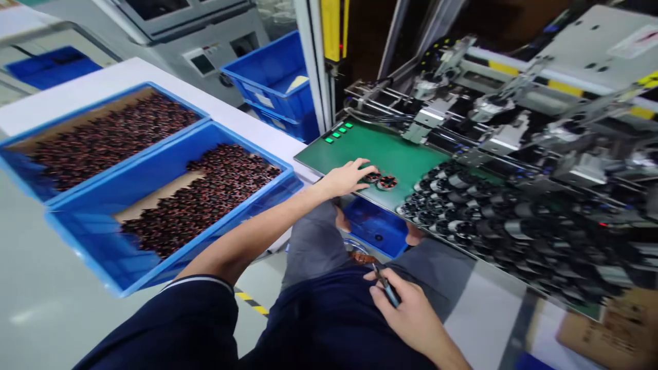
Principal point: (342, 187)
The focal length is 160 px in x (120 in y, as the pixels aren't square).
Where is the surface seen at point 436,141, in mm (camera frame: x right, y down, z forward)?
(309, -198, 528)

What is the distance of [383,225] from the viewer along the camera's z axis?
1.205 m

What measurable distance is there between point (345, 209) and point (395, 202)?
2.683 feet

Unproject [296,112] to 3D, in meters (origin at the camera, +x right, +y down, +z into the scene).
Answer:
(-0.192, -0.413, 0.667)

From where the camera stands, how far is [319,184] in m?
0.371

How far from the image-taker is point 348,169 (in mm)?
409

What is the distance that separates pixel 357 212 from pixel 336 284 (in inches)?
33.58

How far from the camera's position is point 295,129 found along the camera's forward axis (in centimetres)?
78.7

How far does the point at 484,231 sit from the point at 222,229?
0.590 metres

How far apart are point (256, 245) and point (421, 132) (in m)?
0.538

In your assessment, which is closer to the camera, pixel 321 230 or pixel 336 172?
pixel 336 172

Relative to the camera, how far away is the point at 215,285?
0.232 meters

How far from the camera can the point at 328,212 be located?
0.536 meters

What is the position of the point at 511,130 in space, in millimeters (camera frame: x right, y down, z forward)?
(387, -173, 369)

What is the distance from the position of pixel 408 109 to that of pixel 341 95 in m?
0.301

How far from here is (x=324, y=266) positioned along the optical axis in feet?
1.454

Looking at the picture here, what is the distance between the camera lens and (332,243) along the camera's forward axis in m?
0.513

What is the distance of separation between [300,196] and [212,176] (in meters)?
0.360

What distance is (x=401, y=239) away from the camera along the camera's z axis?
1145 millimetres
